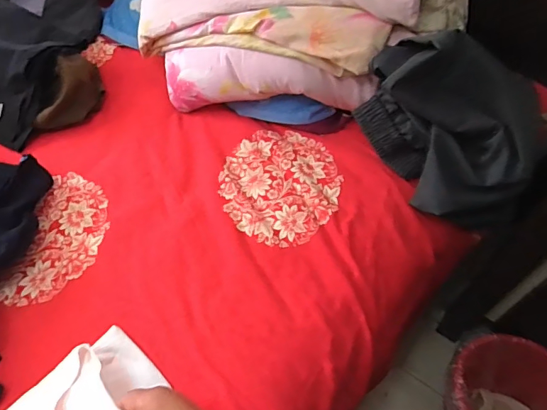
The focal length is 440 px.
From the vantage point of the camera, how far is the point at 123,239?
664mm

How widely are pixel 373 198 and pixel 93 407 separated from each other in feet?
1.549

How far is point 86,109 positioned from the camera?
78.2cm

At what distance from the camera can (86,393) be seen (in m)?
0.469

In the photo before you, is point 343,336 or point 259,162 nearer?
point 343,336

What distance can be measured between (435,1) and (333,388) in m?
0.587

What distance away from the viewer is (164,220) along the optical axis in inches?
26.79

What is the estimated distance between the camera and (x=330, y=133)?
2.561ft

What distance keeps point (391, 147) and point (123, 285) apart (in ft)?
1.494

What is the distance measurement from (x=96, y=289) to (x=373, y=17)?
1.900ft

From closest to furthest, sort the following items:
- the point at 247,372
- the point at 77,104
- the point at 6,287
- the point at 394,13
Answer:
the point at 247,372
the point at 6,287
the point at 394,13
the point at 77,104

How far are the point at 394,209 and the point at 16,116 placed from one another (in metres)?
0.664

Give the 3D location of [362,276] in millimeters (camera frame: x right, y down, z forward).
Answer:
(121, 98, 622)

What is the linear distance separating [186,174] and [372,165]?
30.2 centimetres

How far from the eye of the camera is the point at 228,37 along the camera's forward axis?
2.387ft

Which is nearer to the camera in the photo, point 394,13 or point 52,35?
point 394,13

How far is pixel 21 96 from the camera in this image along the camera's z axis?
0.749m

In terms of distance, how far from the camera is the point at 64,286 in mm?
618

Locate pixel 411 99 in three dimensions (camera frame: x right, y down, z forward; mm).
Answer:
(198, -153, 655)

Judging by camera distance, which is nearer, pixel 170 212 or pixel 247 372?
pixel 247 372

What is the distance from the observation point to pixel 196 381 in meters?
0.538

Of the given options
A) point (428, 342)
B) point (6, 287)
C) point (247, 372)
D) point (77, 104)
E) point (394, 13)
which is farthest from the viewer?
point (428, 342)

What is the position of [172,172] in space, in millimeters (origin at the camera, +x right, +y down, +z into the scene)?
(-170, -54, 732)
